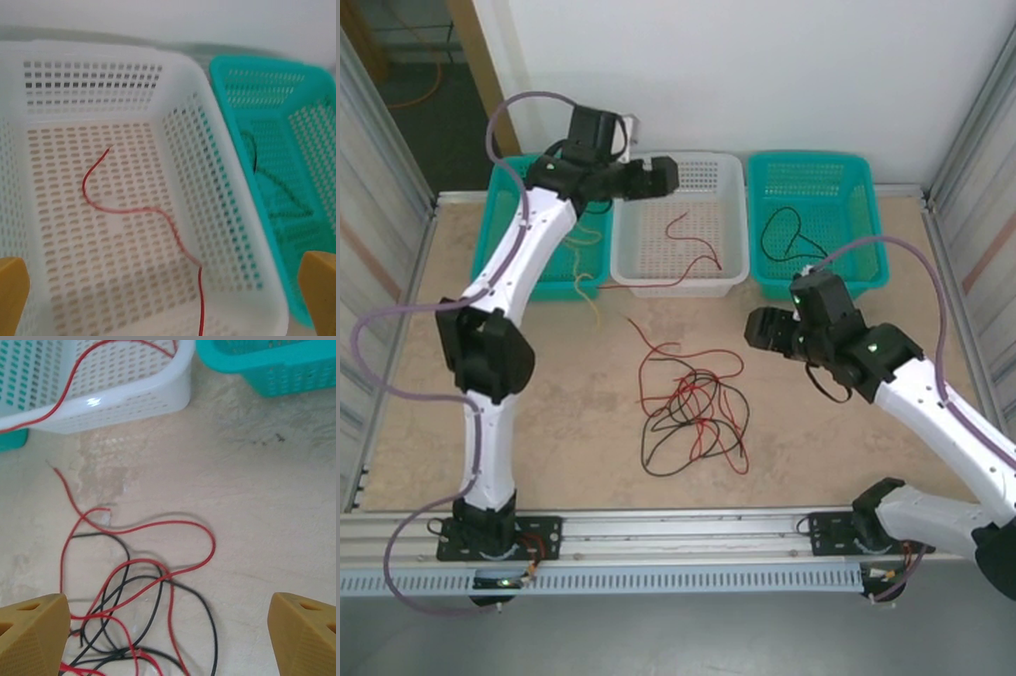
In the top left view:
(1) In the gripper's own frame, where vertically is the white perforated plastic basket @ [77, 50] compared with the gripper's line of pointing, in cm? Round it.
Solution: Up: 6 centimetres.
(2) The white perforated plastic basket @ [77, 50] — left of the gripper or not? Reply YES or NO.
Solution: YES.
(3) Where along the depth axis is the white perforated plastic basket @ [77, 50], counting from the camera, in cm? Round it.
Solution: 30 centimetres.
